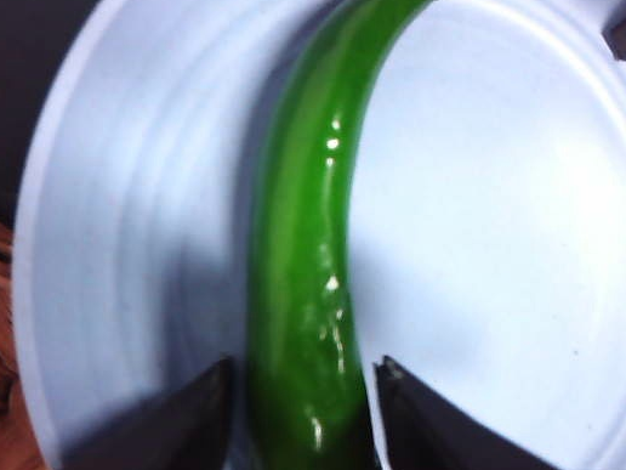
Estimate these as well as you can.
gripper-frame in-plane TCP move to the plate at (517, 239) (cm; positive means right and down) = (6, -2)
